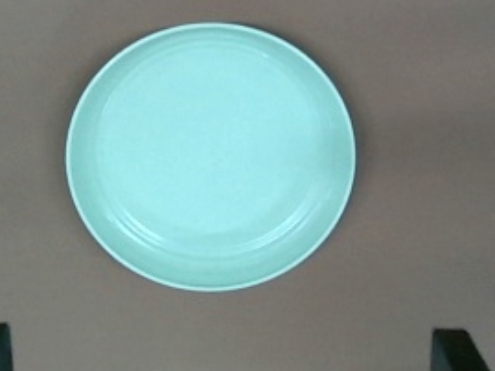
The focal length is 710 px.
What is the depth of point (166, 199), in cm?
51.5
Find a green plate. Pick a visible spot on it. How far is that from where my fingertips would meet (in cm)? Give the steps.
Where the fingertips would meet: pixel (228, 344), depth: about 16.4 cm
Green plate: pixel (210, 155), depth: about 50.9 cm
Forward = object depth - fingertip depth = 50.9 - 16.4 = 34.5 cm
Right of the fingertips: about -3.5 cm
Down from the fingertips: about -1.0 cm
Straight-line distance = sqrt(forward^2 + right^2 + down^2) = sqrt(34.5^2 + (-3.5)^2 + (-1.0)^2) = 34.7 cm
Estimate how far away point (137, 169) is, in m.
0.51
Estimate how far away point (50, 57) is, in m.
0.49
